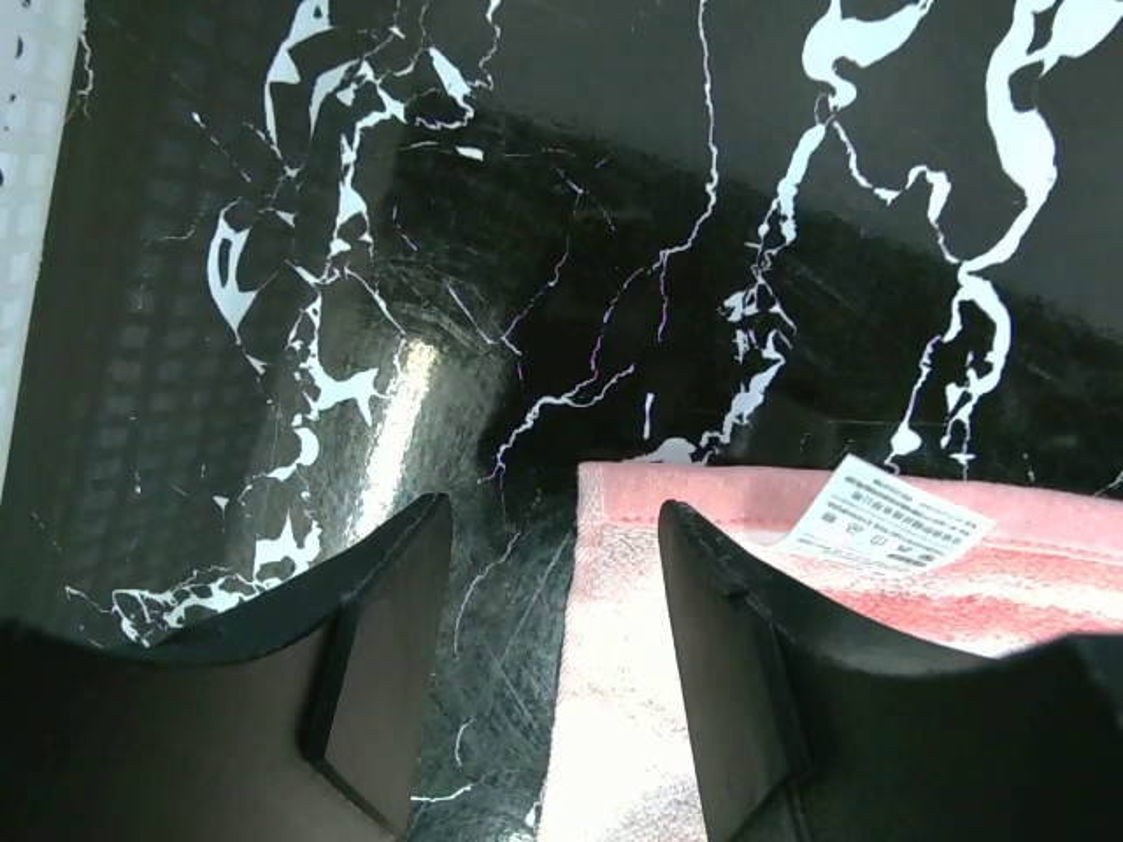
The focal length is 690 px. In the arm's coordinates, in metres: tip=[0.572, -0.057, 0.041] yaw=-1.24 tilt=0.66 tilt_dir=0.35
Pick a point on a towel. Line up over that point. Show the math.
Towel: at (878, 581)
Where the gripper would land: (557, 483)
Error right in the picture ≈ 0.082 m
Error up in the picture ≈ -0.023 m
Picture right, in the arm's axes = (cos(yaw), sin(yaw)) = (cos(-1.24), sin(-1.24)) = (0.325, -0.946)
Picture up, in the arm's axes = (-sin(yaw), cos(yaw)) = (0.946, 0.325)
Move = error right × picture right + error up × picture up = 0.082 × (0.325, -0.946) + (-0.023) × (0.946, 0.325) = (0.005, -0.085) m
New position = tip + move = (0.572, -0.057) + (0.005, -0.085) = (0.577, -0.142) m
Distance to move = √(0.005² + (-0.085)²) = 0.085 m
Lined up before the move (within 0.02 m)? 0.085 ≥ 0.02, so no
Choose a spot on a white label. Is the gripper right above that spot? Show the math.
White label: at (886, 516)
Where the gripper would land: (557, 483)
Error right in the picture ≈ 0.079 m
Error up in the picture ≈ -0.004 m
Picture right, in the arm's axes = (cos(yaw), sin(yaw)) = (cos(-1.24), sin(-1.24)) = (0.325, -0.946)
Picture up, in the arm's axes = (-sin(yaw), cos(yaw)) = (0.946, 0.325)
Move = error right × picture right + error up × picture up = 0.079 × (0.325, -0.946) + (-0.004) × (0.946, 0.325) = (0.022, -0.076) m
New position = tip + move = (0.572, -0.057) + (0.022, -0.076) = (0.594, -0.133) m
Distance to move = √(0.022² + (-0.076)²) = 0.079 m
Lined up (within 0.02 m)? 0.079 ≥ 0.02, so no
